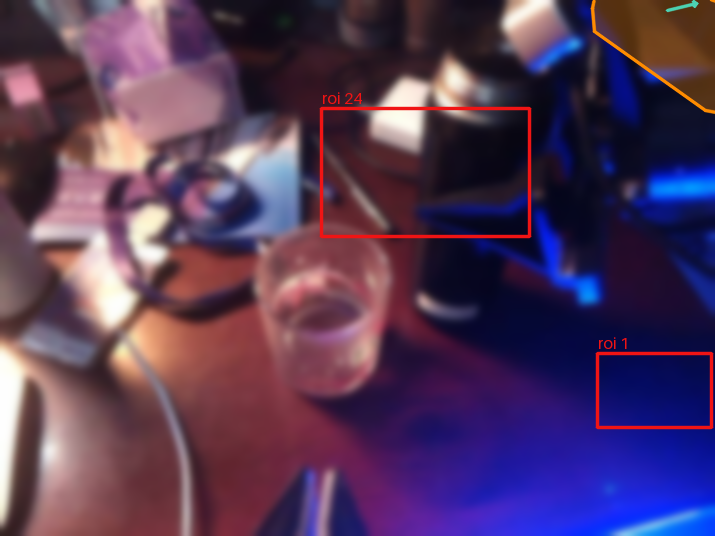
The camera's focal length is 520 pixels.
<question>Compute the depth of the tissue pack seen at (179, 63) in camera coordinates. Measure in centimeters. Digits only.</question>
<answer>43</answer>
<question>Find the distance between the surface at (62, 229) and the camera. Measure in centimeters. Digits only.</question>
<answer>41</answer>
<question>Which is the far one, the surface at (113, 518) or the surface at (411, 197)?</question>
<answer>surface at (411, 197)</answer>
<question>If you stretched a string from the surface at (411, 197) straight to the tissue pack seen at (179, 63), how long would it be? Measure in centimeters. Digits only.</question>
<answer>22</answer>
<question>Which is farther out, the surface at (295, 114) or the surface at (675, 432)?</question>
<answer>surface at (295, 114)</answer>
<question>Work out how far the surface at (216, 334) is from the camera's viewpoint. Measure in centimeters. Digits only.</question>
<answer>37</answer>
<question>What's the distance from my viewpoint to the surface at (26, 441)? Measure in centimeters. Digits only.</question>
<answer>32</answer>
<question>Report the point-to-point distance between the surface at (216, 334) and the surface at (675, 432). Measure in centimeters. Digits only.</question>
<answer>32</answer>
